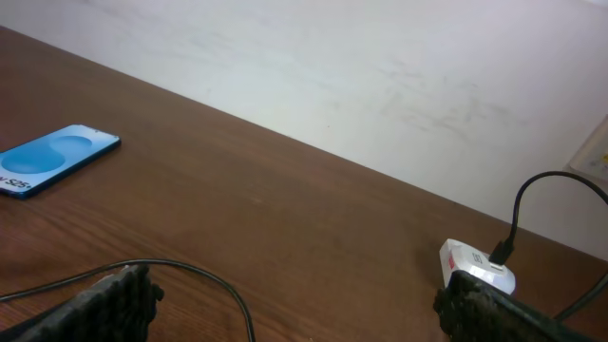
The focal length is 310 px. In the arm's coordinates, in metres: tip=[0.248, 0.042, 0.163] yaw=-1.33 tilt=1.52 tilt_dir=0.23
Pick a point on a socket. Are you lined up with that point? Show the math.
Socket: at (470, 261)
Spot straight below the gripper: below the image
Offset right in the image ≈ 0.229 m
Offset up in the image ≈ 0.190 m
Image right, in the arm's axes = (cos(yaw), sin(yaw)) = (cos(-1.33), sin(-1.33)) = (0.238, -0.971)
Image up, in the arm's axes = (-sin(yaw), cos(yaw)) = (0.971, 0.238)
Move = offset right · image right + offset up · image up = 0.229 · (0.238, -0.971) + 0.190 · (0.971, 0.238) = (0.239, -0.177) m
New position = tip + move = (0.248, 0.042) + (0.239, -0.177) = (0.487, -0.135) m
Distance to move = √(0.239² + (-0.177)²) = 0.297 m
Lined up (within 0.02 m)? 0.297 ≥ 0.02, so no
